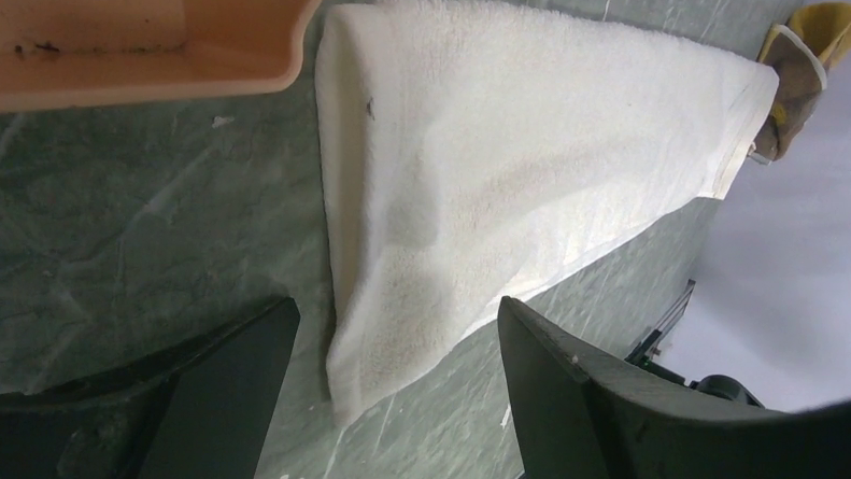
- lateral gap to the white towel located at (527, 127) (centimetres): right by 5.8
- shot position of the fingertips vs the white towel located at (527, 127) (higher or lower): lower
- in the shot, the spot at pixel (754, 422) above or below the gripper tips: below
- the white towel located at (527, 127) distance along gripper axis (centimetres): 8.9
